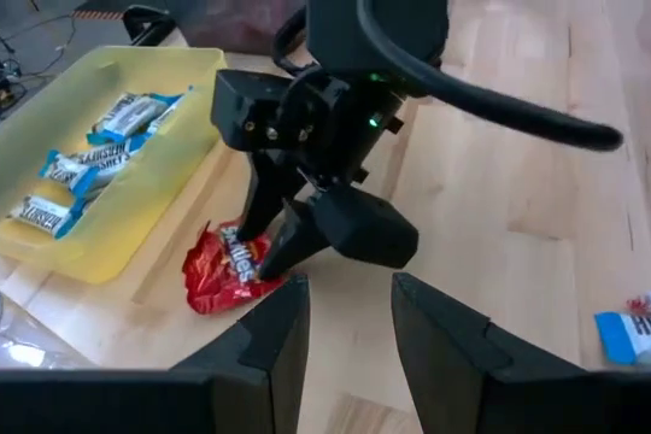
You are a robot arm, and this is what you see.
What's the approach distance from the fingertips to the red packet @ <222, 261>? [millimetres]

The red packet @ <222, 261>: 173 millimetres.

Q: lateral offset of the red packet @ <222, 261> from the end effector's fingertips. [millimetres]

Something like 82 millimetres left.

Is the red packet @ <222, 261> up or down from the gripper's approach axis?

Move the gripper down.

